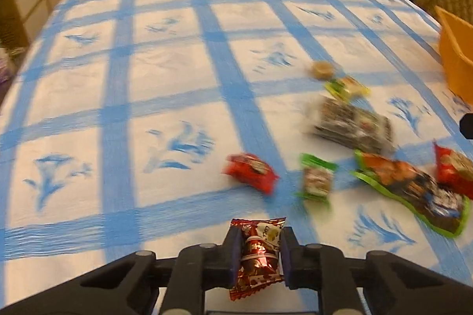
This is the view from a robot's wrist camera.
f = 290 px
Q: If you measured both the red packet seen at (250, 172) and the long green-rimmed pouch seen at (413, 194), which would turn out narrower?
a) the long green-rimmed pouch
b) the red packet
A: b
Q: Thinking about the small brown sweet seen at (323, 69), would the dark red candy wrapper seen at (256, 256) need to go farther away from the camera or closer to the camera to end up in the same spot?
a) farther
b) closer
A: a
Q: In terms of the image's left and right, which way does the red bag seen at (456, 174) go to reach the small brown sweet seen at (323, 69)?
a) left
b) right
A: a
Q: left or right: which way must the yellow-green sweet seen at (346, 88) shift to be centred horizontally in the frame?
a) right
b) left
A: b
